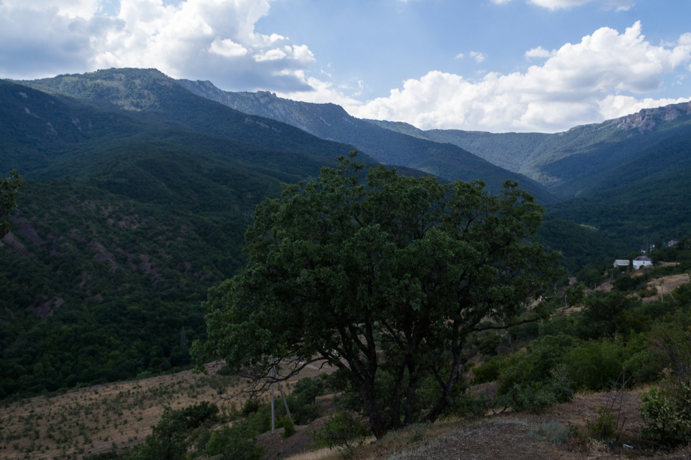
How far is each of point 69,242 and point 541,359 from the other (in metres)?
79.7

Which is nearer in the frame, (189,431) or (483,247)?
(483,247)

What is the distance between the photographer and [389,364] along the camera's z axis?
12.9 m

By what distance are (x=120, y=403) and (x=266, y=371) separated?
40.3 meters

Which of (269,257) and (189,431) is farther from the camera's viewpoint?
(189,431)

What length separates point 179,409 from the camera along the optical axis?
3731 cm

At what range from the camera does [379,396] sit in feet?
47.2

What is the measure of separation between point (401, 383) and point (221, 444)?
1390 centimetres

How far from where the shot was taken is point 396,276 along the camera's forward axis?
34.6ft

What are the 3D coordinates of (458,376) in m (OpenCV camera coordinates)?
(3.71, 4.78, 13.50)

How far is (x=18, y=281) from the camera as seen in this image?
63.9 metres

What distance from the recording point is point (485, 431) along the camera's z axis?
9.93m

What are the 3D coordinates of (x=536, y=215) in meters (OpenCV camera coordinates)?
(5.61, -0.42, 11.97)

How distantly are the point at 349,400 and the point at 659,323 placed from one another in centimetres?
1918

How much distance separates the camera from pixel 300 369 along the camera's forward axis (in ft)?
38.8

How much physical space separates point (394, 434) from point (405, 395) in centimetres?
322

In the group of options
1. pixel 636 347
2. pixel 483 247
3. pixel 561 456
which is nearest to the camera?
pixel 561 456

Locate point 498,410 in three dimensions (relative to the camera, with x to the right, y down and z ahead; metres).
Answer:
(5.80, 6.84, 15.70)

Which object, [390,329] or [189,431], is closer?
[390,329]

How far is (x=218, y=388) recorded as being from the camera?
47096 millimetres

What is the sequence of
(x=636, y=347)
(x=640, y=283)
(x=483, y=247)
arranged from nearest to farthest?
(x=483, y=247)
(x=636, y=347)
(x=640, y=283)

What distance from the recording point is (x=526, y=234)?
1263 cm

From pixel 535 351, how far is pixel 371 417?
10.3 meters
